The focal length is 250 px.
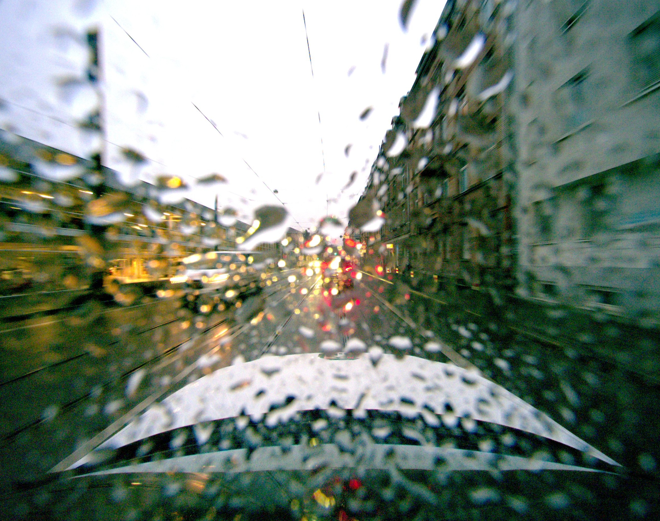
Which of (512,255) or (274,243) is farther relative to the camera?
(274,243)

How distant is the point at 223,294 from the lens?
8973 mm

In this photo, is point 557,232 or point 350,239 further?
point 350,239

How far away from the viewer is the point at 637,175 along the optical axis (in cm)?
562

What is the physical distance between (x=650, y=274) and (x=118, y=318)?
16.8 metres

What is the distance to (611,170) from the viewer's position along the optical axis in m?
5.83

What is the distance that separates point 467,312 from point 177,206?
73.2 ft

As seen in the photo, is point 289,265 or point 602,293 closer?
point 602,293

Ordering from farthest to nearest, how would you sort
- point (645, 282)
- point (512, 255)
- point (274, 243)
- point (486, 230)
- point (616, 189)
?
point (274, 243), point (486, 230), point (512, 255), point (616, 189), point (645, 282)

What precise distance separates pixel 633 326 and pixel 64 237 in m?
22.1

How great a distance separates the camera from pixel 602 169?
18.9 feet

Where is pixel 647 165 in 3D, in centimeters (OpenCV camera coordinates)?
(686, -201, 541)

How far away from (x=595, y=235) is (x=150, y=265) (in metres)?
22.9

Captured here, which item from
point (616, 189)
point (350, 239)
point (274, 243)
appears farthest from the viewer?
point (274, 243)

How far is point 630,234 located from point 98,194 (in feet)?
56.5

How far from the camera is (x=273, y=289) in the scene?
13181 mm

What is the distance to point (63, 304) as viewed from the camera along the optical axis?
29.9 ft

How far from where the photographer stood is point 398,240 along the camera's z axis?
2599cm

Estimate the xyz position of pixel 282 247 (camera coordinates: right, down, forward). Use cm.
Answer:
(-1339, -299, 6315)

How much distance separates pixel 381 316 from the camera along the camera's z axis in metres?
6.72

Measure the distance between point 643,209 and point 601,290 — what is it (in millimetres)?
2195

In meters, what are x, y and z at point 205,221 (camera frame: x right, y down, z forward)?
(-13.08, -3.73, 24.97)

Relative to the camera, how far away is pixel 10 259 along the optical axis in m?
17.4
